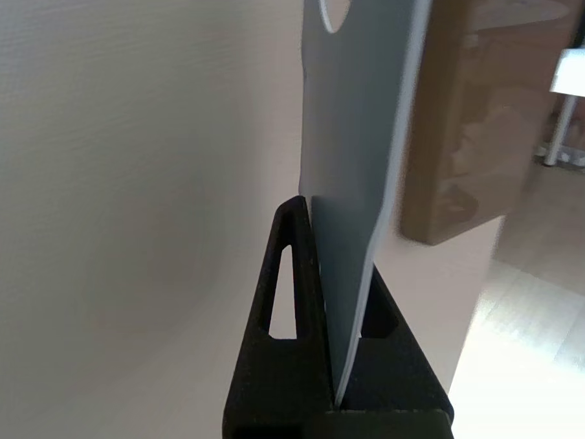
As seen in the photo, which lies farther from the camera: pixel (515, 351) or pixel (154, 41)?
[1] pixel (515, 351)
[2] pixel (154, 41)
[1]
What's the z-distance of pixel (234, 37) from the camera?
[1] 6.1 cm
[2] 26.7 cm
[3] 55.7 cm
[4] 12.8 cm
[4]
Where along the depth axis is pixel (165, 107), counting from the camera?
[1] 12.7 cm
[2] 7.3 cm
[1]
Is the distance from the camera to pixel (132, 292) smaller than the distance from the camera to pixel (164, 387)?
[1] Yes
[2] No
[1]
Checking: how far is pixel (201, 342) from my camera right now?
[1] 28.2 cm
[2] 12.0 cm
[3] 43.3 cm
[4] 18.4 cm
[4]
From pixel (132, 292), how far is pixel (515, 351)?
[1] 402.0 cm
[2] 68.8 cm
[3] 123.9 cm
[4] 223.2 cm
[3]
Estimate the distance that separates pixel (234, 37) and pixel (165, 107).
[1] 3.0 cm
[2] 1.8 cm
[1]
